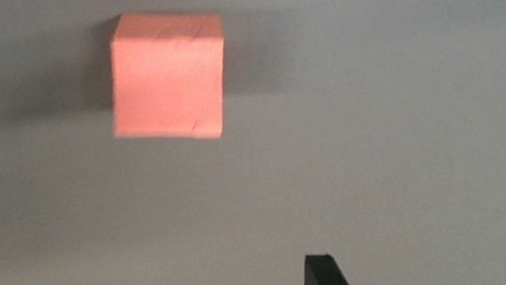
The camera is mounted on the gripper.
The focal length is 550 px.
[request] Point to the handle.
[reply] no handle in view
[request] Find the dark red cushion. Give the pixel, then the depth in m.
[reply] dark red cushion not visible
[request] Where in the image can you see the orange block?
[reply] (167,78)
